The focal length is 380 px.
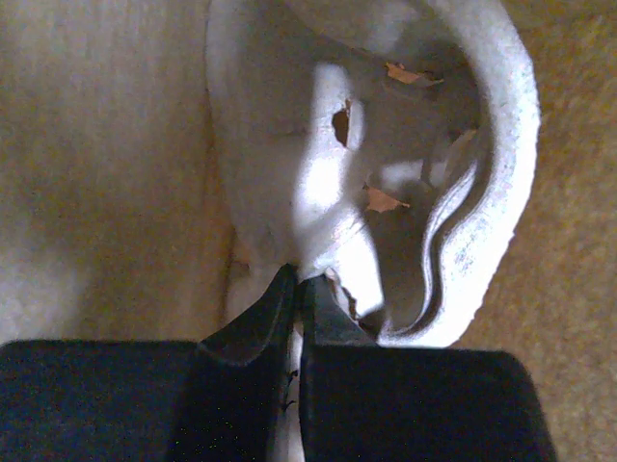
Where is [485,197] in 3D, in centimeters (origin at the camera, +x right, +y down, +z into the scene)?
(4.4, -0.8, 9.7)

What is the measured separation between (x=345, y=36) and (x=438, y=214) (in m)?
0.061

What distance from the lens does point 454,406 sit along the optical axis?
30 mm

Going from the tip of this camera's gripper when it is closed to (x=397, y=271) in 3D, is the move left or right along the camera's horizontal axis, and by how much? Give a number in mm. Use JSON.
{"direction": "right", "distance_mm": 31}

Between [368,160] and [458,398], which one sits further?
[368,160]

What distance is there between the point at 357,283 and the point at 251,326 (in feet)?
0.162

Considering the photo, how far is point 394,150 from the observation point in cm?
12.5

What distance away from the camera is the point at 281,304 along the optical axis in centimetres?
10.2

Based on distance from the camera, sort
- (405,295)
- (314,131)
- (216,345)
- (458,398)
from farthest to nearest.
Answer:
(314,131) → (405,295) → (216,345) → (458,398)

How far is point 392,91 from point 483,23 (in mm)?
39

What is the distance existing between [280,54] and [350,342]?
0.108 m

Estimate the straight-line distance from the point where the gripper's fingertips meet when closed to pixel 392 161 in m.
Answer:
0.056

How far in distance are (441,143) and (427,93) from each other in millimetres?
16

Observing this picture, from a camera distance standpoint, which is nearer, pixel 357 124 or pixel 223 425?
pixel 223 425

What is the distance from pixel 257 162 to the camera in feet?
0.487

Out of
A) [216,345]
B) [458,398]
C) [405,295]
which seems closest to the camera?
[458,398]

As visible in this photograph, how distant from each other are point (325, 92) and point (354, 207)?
4.2 centimetres

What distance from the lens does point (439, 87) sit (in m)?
0.112

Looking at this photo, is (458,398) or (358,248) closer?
(458,398)

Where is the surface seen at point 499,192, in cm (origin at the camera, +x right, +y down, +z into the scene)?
(4.7, -0.9, 9.6)

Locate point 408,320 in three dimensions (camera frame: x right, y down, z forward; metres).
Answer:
(0.028, 0.027, 0.114)

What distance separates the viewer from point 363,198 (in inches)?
5.12

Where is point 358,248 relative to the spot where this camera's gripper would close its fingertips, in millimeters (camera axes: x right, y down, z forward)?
(20, -12, -21)

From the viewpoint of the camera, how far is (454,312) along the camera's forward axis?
0.346ft

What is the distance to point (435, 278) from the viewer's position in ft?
0.346

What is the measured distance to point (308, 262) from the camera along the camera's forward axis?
0.133 m
